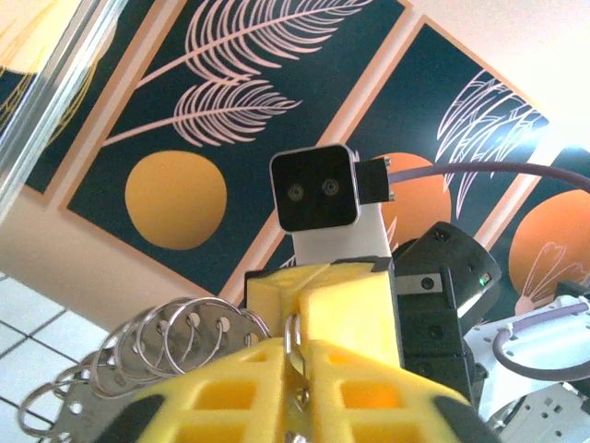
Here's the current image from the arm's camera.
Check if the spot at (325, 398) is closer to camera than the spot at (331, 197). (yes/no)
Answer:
yes
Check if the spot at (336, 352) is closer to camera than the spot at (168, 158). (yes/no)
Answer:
yes
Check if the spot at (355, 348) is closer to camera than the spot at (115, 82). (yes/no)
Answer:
yes
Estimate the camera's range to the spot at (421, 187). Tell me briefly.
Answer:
Maybe 0.674 m.
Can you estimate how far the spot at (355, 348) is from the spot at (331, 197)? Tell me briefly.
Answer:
approx 0.096 m
